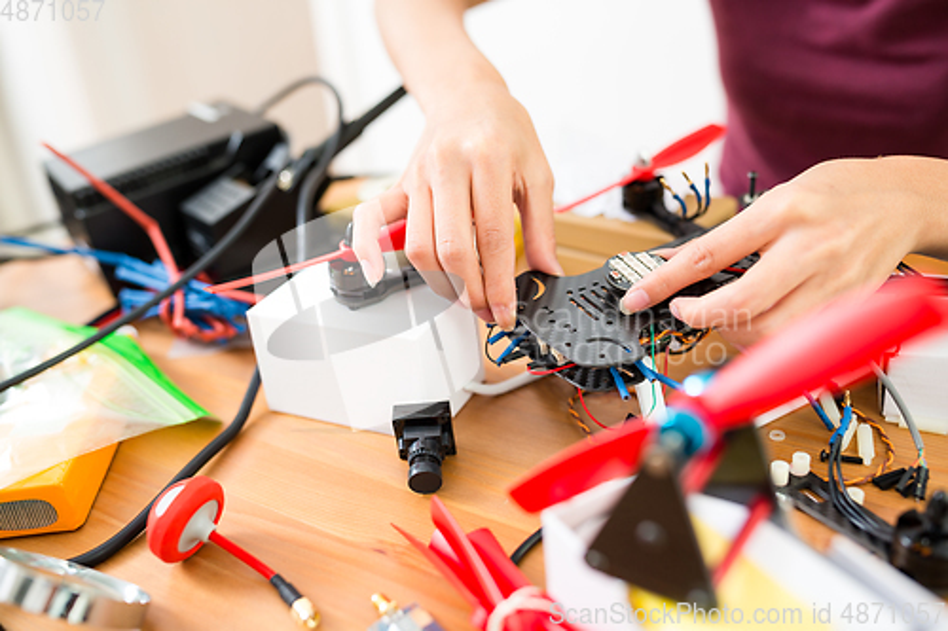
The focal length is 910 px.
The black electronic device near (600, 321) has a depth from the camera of 0.467 m.
